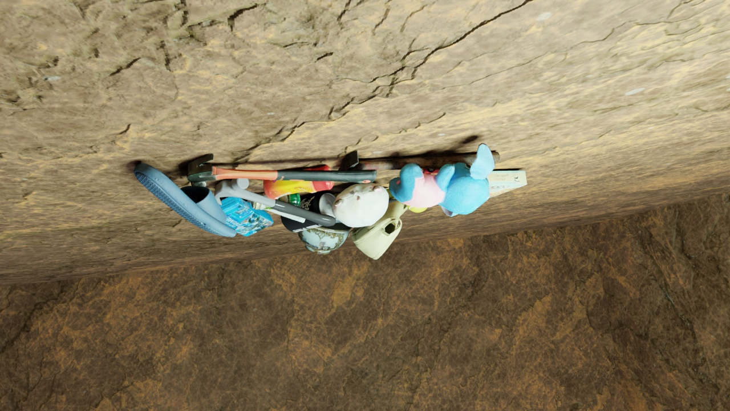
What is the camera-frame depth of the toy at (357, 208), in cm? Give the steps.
Edges: (332, 206), (388, 206)
True size parallel to the image plane ≈ 13.4 cm
Apparent size = 388 - 332 = 56 px
Focal length ≈ 520 px
Depth = focal length * true size / apparent size = 520 * 13.4 / 56 = 124.4 cm
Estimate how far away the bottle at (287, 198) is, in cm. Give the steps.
Edges: (252, 204), (300, 199)
True size parallel to the image plane ≈ 11.4 cm
Apparent size = sqrt((300 - 252)^2 + (204 - 199)^2) = 48 px
Depth = focal length * true size / apparent size = 520 * 11.4 / 48 = 123.5 cm
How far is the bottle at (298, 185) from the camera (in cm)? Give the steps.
Edges: (264, 194), (333, 182)
True size parallel to the image plane ≈ 13.8 cm
Apparent size = sqrt((333 - 264)^2 + (194 - 182)^2) = 70 px
Depth = focal length * true size / apparent size = 520 * 13.8 / 70 = 102.5 cm
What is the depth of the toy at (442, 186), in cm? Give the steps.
Edges: (390, 192), (494, 164)
True size parallel to the image plane ≈ 20.9 cm
Apparent size = sqrt((494 - 390)^2 + (192 - 164)^2) = 108 px
Depth = focal length * true size / apparent size = 520 * 20.9 / 108 = 100.6 cm
